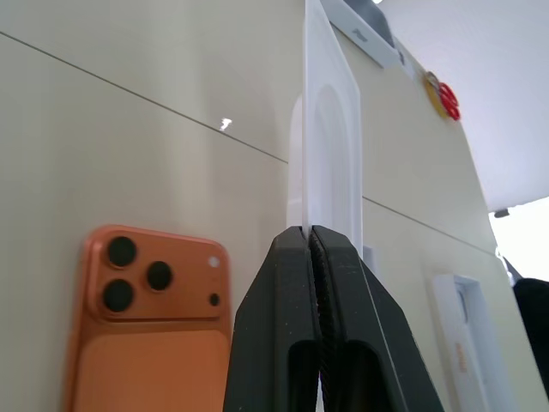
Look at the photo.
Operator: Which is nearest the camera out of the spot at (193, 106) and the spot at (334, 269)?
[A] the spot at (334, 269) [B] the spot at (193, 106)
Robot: A
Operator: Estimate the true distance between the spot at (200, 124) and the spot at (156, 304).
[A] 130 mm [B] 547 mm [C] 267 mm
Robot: A
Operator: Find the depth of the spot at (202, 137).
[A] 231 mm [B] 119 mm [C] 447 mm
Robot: A
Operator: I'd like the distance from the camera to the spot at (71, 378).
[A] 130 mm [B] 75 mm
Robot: A
